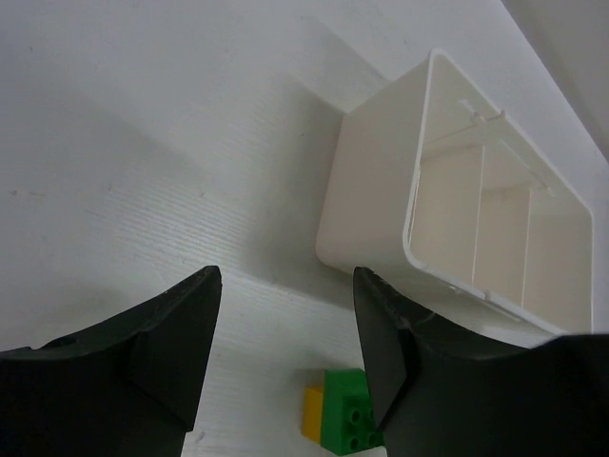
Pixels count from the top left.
- the point at (x=304, y=84) z-depth: 28.0 cm
- the point at (x=414, y=425) z-depth: 7.4 cm
- the point at (x=500, y=69) z-depth: 49.2 cm
- the point at (x=108, y=224) z-depth: 19.2 cm
- the point at (x=226, y=119) z-depth: 23.8 cm
- the point at (x=582, y=132) z-depth: 68.5 cm
- the point at (x=500, y=69) ↔ the point at (x=108, y=224) distance: 51.7 cm
- the point at (x=414, y=425) distance from the point at (x=582, y=132): 81.8 cm
